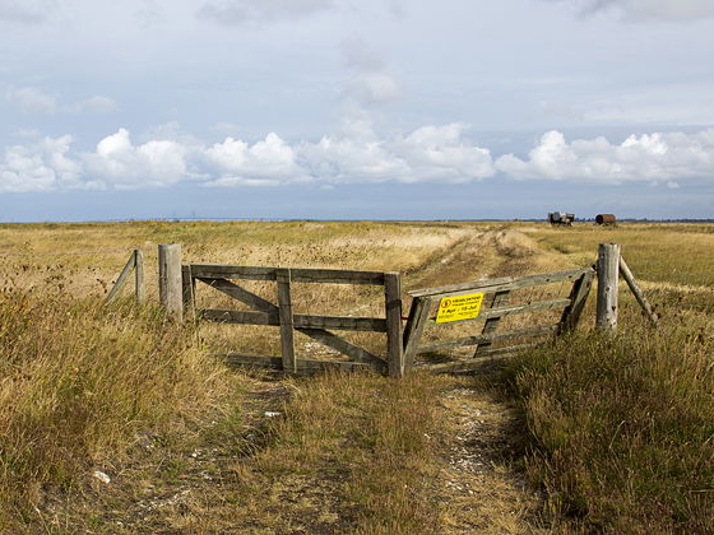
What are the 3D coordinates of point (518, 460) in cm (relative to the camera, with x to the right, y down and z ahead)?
(140, 168, 553)

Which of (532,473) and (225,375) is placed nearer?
(532,473)

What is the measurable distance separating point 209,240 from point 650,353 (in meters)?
37.6

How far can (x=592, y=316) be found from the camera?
38.1 feet

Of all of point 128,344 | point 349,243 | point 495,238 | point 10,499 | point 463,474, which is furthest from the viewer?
point 495,238

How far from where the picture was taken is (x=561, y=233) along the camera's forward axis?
2623 inches

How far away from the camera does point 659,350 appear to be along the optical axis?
21.6 feet

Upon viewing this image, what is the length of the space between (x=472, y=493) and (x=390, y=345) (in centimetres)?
331

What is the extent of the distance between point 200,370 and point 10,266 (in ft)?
53.9

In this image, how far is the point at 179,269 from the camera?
9.14m

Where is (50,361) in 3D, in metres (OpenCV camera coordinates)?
(-2.92, 0.89, 6.25)

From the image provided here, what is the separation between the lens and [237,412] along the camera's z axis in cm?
714

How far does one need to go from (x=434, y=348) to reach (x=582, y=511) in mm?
4045

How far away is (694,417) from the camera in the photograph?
544 cm

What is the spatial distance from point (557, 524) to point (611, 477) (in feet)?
2.20

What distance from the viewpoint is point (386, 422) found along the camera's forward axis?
6270 mm

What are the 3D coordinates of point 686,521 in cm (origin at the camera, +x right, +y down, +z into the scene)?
(221, 170, 421)

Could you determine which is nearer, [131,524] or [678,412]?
[131,524]

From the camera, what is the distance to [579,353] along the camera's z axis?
24.4 ft

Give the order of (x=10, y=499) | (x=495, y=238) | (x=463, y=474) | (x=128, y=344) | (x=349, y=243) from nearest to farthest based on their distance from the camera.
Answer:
(x=10, y=499)
(x=463, y=474)
(x=128, y=344)
(x=349, y=243)
(x=495, y=238)

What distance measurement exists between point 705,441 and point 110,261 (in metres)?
23.6

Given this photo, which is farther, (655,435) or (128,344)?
(128,344)

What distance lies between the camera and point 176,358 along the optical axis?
7345 millimetres
